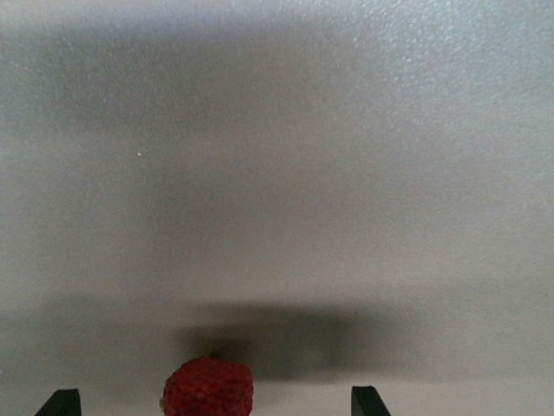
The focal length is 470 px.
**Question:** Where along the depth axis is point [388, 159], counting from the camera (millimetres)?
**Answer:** I'd say 146 millimetres.

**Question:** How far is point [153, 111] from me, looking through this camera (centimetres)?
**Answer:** Maybe 14.1 centimetres.

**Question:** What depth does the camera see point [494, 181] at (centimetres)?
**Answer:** Maybe 14.8 centimetres.

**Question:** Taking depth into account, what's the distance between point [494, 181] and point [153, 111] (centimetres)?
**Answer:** I'd say 10.6 centimetres.

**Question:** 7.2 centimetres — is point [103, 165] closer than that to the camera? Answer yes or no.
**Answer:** No.

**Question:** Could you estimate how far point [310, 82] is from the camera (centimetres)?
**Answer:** About 13.8 centimetres.

